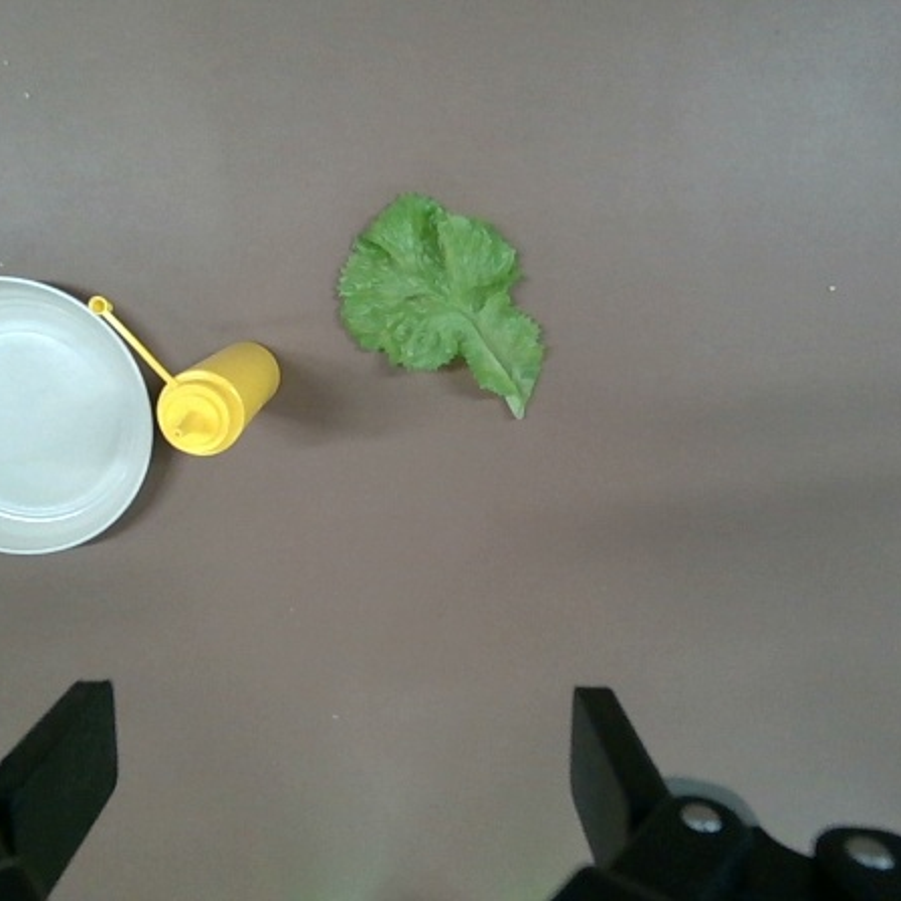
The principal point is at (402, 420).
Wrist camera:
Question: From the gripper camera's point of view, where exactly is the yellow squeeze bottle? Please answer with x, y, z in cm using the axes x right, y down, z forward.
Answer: [-10.0, -1.0, 40.7]

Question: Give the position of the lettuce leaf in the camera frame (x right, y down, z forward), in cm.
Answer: [1.9, -9.9, 53.2]

